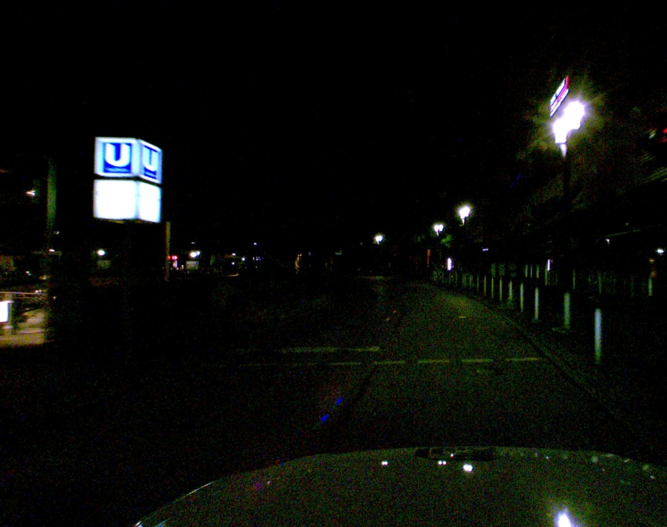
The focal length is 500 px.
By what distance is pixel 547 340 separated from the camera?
886cm

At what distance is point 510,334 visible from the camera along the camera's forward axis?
9972 millimetres

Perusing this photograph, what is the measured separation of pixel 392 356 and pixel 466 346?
1.59 metres

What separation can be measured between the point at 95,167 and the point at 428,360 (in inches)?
270

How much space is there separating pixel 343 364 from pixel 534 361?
297 cm

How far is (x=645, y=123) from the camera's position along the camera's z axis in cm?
447

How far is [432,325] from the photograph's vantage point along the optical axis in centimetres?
1212

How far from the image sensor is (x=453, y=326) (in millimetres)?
11878

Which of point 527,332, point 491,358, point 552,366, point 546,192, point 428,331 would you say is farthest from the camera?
point 546,192

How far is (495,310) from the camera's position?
14665mm

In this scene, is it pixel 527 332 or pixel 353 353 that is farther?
pixel 527 332

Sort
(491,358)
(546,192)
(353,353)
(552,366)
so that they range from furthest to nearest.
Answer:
(546,192) > (353,353) > (491,358) > (552,366)

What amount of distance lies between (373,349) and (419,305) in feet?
31.8

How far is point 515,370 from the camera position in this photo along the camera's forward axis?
675cm

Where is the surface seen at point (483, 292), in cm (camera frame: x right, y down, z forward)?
(728, 139, 2293)

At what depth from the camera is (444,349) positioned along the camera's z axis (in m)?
8.78

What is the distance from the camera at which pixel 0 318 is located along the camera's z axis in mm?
15420

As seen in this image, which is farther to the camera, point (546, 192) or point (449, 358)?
point (546, 192)

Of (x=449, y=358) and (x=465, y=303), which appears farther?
(x=465, y=303)

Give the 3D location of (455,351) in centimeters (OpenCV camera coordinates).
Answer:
(217, 152, 841)

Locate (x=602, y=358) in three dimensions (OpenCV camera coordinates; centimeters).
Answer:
(407, 143, 685)

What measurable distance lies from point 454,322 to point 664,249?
607cm

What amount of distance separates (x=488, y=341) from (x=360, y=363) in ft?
9.35
